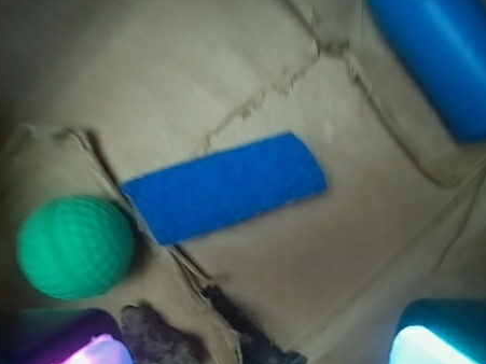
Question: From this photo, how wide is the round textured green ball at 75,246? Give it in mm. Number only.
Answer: 39

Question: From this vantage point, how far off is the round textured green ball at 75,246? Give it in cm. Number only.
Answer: 11.8

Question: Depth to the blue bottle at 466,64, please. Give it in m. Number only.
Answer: 0.120

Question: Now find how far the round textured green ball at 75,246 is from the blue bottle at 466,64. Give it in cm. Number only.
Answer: 14.9

